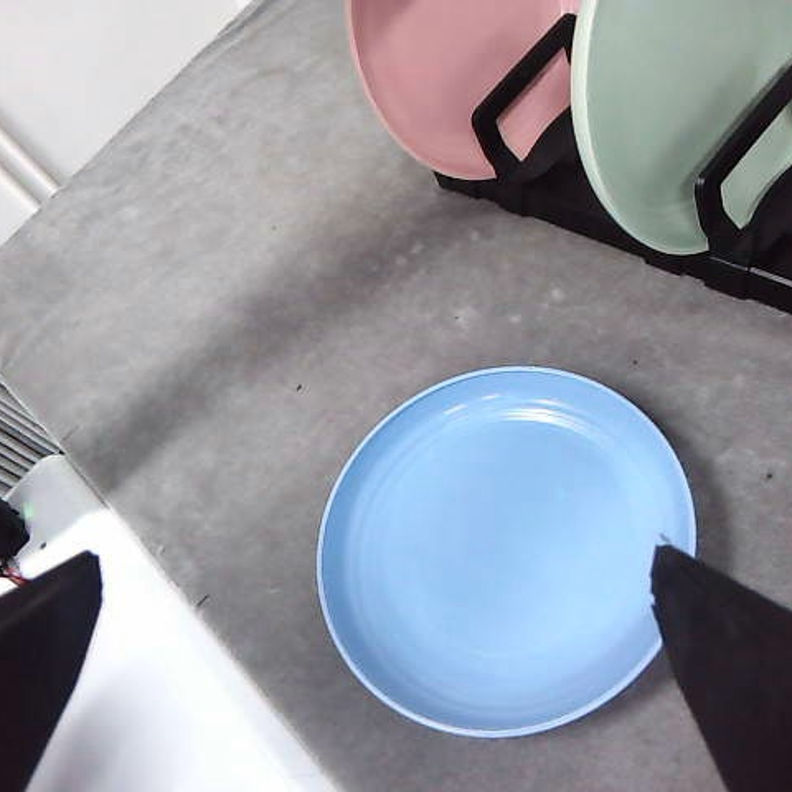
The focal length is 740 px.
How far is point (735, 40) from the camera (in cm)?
40.3
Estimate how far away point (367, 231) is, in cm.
58.8
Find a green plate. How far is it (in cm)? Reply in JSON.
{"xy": [669, 73], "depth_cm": 38.1}
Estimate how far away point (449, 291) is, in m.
0.519
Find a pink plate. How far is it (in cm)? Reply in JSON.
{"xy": [431, 56], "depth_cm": 50.9}
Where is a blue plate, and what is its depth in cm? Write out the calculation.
Pixel: (497, 520)
Endpoints: (437, 729), (566, 373)
Apparent size = sqrt((566 - 437)^2 + (729 - 373)^2) = 379 px
Physical size: about 19.5 cm
Distance = focal length * physical size / apparent size = 740 * 19.5 / 379 = 38.1 cm
